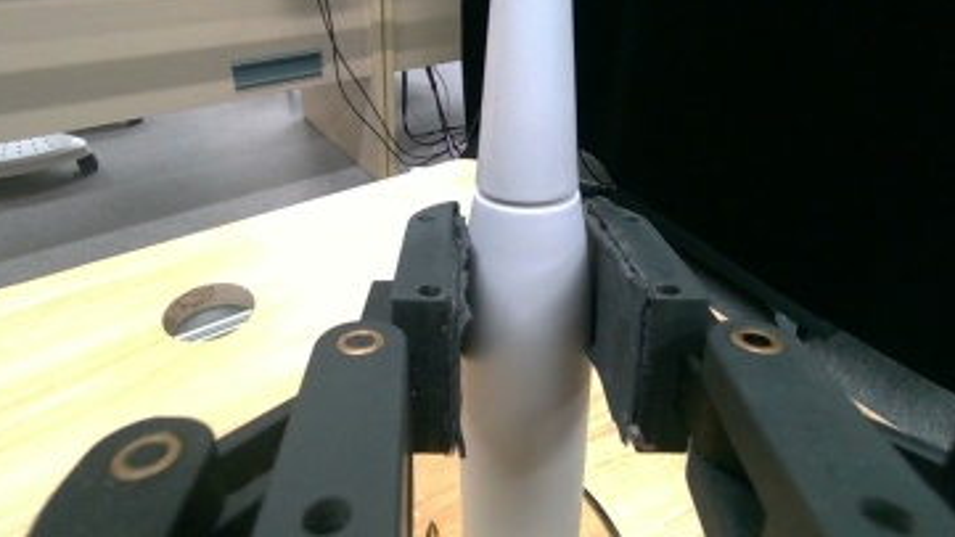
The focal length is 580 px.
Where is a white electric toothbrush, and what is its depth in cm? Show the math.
Position in the image: (522, 361)
Edges: (472, 219), (583, 219)
Span in the image = 583 − 472 = 111 px
True span ≈ 1.9 cm
Distance from the camera = focal length × true span ÷ span in the image = 580 × 1.9 ÷ 111 = 9.9 cm
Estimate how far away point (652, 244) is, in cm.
9.0
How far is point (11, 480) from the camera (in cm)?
23.6
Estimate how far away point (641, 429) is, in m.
0.08
